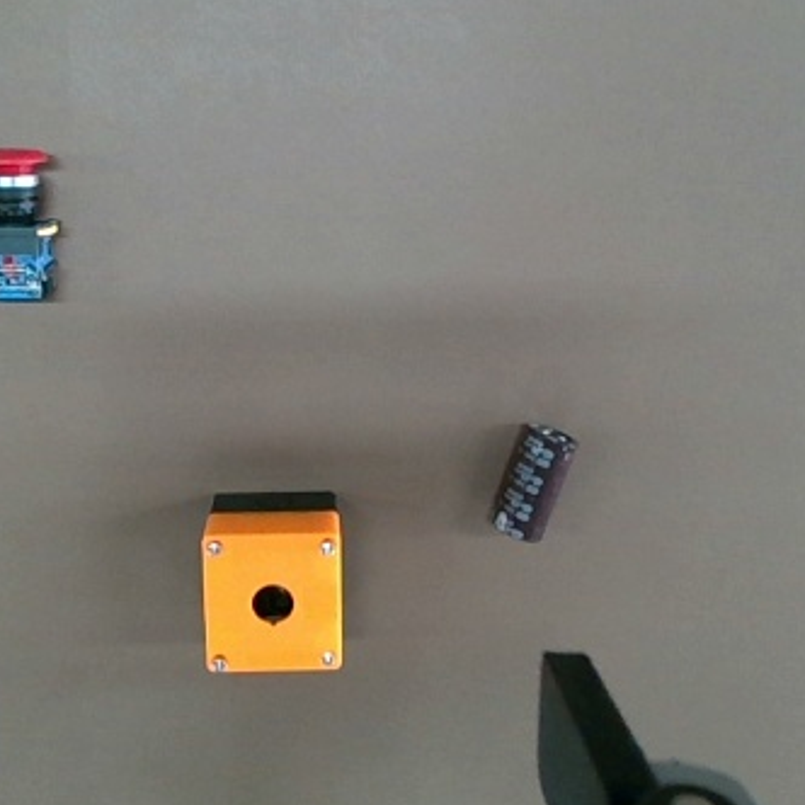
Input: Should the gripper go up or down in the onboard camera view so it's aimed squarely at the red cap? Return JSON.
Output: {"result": "up"}
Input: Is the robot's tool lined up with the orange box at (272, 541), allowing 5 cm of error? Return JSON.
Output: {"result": false}
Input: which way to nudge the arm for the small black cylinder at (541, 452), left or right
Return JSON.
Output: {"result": "right"}
